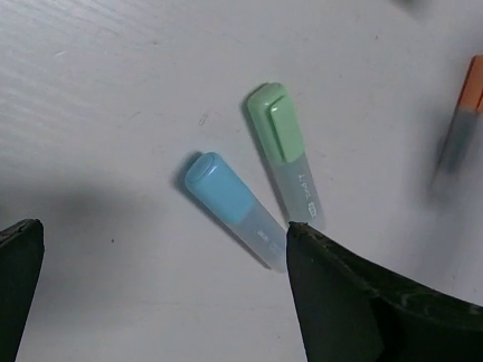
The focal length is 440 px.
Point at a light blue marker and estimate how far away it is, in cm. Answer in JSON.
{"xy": [212, 182], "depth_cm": 22.6}
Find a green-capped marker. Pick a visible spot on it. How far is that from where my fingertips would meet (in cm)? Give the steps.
Where the fingertips would meet: at (162, 231), depth ≈ 14.9 cm
Green-capped marker: at (272, 110), depth ≈ 23.2 cm
Forward = object depth - fingertip depth = 23.2 - 14.9 = 8.3 cm
Right of the fingertips ≈ 5.5 cm
Down from the fingertips ≈ -5.5 cm
Straight-line distance = √(forward² + right² + down²) = √(8.3² + 5.5² + (-5.5)²) = 11.4 cm
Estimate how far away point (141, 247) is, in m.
0.237
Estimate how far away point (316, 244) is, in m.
0.118
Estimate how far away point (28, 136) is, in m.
0.185
